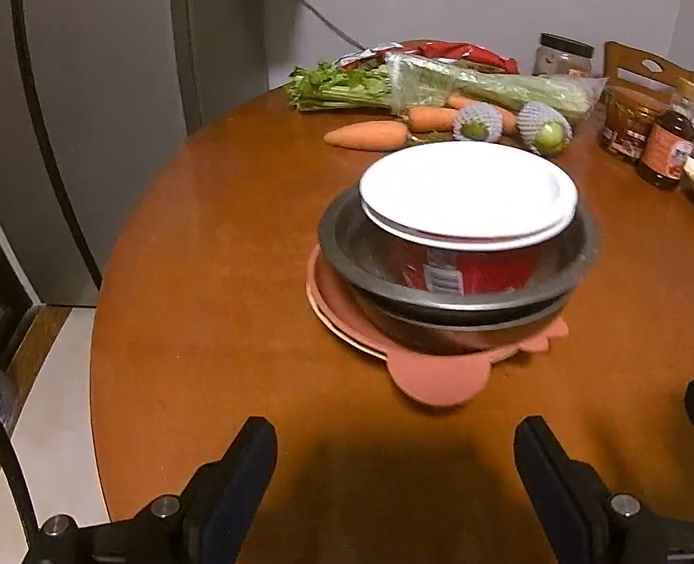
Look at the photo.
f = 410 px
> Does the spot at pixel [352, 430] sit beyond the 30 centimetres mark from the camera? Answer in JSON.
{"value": false}
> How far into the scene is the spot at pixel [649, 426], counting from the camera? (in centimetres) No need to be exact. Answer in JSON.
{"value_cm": 18}
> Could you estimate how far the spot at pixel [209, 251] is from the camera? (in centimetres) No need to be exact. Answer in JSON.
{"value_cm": 30}
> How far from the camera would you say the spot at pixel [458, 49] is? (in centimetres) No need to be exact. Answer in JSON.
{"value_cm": 49}
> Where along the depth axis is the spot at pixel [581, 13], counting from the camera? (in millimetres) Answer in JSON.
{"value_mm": 1071}
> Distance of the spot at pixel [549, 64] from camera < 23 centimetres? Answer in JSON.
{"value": false}
